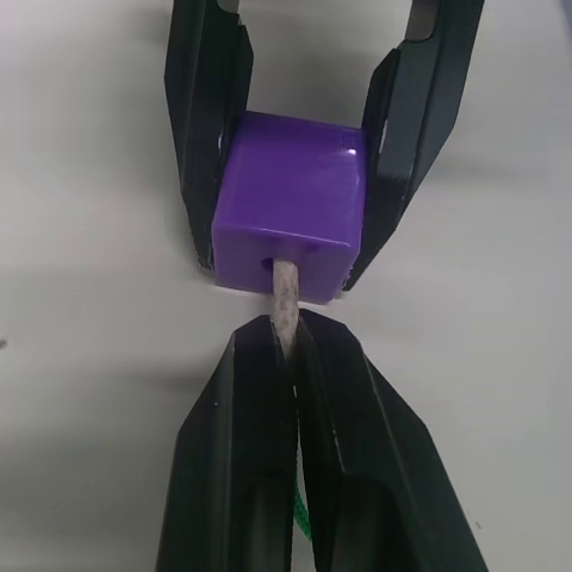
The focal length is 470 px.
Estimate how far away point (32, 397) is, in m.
0.103
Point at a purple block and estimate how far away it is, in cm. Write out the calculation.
Location: (293, 187)
Edges: (219, 196), (362, 219)
Size in pixels = √((362 - 219)² + (219 - 196)²) = 145 px
Actual size ≈ 2.9 cm
Distance = focal length · actual size / size in pixels = 470 · 2.9 / 145 = 9.4 cm
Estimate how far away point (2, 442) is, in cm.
9.9
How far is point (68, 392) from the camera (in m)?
0.103
